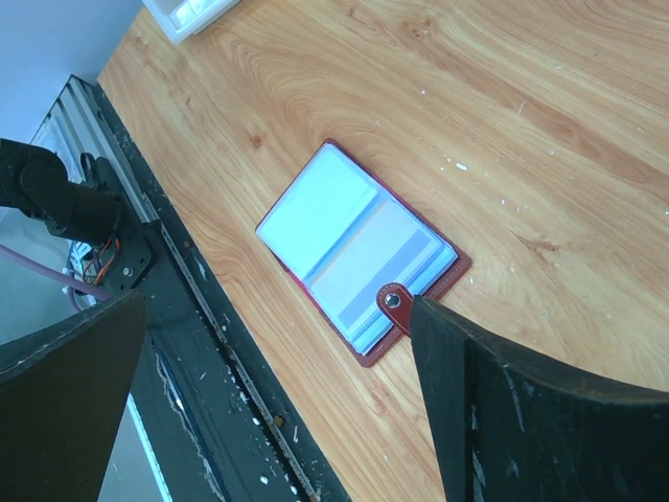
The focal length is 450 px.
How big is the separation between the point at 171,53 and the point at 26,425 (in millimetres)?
544

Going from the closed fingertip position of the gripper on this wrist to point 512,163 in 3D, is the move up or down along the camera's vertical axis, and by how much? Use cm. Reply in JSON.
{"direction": "up", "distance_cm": 7.3}

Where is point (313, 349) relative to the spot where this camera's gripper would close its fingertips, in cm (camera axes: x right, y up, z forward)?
(0.3, -5.8, 19.6)

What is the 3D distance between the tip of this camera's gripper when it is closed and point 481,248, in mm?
188

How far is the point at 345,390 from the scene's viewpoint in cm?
32.4

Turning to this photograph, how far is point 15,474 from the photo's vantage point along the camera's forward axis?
76 millimetres

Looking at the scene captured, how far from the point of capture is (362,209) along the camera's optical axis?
13.34 inches

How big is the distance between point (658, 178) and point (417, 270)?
0.457 ft

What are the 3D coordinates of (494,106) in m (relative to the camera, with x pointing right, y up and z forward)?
(0.108, 0.098, 0.312)

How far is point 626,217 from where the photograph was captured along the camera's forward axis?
0.859 ft

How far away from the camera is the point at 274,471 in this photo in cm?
34.0

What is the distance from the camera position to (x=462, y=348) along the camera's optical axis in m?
0.104

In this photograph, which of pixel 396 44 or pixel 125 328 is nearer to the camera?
pixel 125 328

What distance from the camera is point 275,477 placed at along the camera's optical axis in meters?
0.339

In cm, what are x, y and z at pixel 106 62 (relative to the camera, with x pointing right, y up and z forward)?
(-36.1, 29.9, 67.3)

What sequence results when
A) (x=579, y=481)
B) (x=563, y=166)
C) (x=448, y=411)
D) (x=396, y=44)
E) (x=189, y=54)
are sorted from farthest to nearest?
(x=189, y=54) → (x=396, y=44) → (x=563, y=166) → (x=448, y=411) → (x=579, y=481)

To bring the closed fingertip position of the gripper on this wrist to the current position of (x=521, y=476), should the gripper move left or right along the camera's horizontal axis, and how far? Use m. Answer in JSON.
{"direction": "right", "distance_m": 0.051}

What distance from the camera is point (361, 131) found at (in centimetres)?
36.3

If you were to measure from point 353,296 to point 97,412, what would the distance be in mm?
230

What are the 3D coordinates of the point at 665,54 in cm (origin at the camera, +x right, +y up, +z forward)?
(18.6, 11.1, 26.9)

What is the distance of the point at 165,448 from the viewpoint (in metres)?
0.395

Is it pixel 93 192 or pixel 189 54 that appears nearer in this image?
pixel 93 192

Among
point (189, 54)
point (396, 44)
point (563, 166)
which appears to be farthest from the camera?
point (189, 54)

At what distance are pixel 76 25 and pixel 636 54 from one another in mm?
683

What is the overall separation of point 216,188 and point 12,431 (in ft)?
1.244

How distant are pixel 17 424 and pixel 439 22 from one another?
366 millimetres

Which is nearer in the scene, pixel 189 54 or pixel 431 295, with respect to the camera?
pixel 431 295
